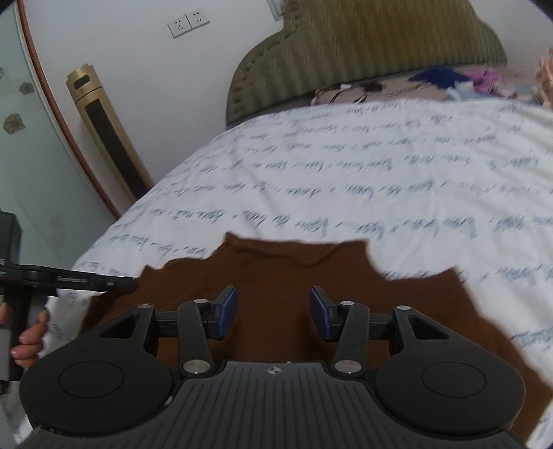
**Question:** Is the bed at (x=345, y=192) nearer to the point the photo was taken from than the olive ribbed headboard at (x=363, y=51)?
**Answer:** Yes.

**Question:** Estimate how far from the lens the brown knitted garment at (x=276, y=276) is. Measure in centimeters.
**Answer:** The brown knitted garment at (x=276, y=276) sits about 23.7 centimeters away.

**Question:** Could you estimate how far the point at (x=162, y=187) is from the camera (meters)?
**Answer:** It's 0.572 meters away.

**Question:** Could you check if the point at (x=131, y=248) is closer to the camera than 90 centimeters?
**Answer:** Yes.

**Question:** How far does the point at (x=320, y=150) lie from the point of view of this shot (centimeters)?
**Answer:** Somewhere near 41.5 centimeters.

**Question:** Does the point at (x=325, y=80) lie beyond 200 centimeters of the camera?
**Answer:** No.

